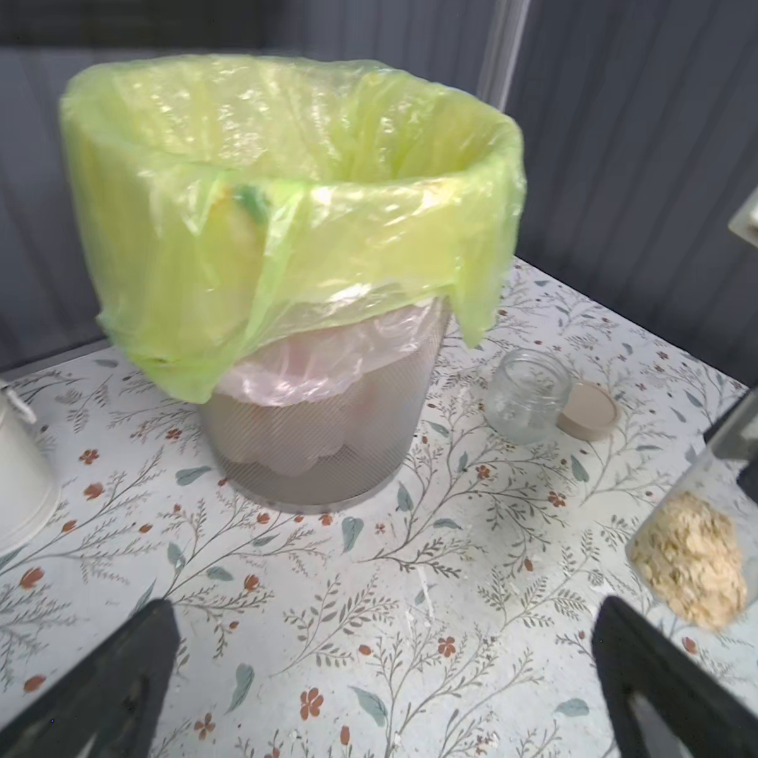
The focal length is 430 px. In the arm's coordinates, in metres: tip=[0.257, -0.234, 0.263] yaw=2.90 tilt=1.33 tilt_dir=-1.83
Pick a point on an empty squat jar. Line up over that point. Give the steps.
Empty squat jar: pixel (529, 396)
Where the gripper would land: below the image
Error right in the image ≈ 0.164 m
Error up in the image ≈ 0.277 m
Image right, in the arm's axes = (cos(yaw), sin(yaw)) = (cos(2.90), sin(2.90)) = (-0.971, 0.239)
Image up, in the arm's axes = (-sin(yaw), cos(yaw)) = (-0.239, -0.971)
Move = error right · image right + error up · image up = 0.164 · (-0.971, 0.239) + 0.277 · (-0.239, -0.971) = (-0.225, -0.230) m
Goal = tip + move = (0.257, -0.234) + (-0.225, -0.230) = (0.032, -0.464) m
Length of the move = √((-0.225)² + (-0.230)²) = 0.322 m
Lined up already (within 0.02 m)? 0.322 ≥ 0.02, so no
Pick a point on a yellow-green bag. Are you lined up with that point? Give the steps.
Yellow-green bag: pixel (295, 262)
Where the gripper would land: below the image
Error right in the image ≈ -0.040 m
Error up in the image ≈ 0.132 m
Image right, in the arm's axes = (cos(yaw), sin(yaw)) = (cos(2.90), sin(2.90)) = (-0.971, 0.239)
Image up, in the arm's axes = (-sin(yaw), cos(yaw)) = (-0.239, -0.971)
Move = error right · image right + error up · image up = -0.040 · (-0.971, 0.239) + 0.132 · (-0.239, -0.971) = (0.007, -0.138) m
Goal = tip + move = (0.257, -0.234) + (0.007, -0.138) = (0.264, -0.372) m
Length of the move = √(0.007² + (-0.138)²) = 0.138 m
Lined up (within 0.02 m)? 0.138 ≥ 0.02, so no
